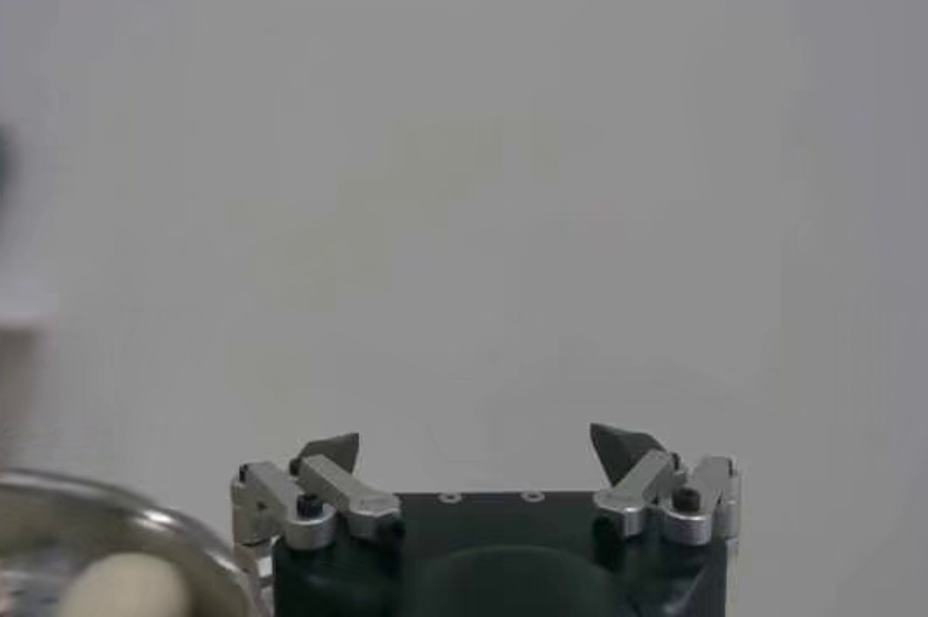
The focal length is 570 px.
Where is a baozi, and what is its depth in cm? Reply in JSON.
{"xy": [127, 584], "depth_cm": 37.1}
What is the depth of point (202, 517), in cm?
67.6
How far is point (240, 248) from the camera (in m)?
0.736
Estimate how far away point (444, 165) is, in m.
0.641
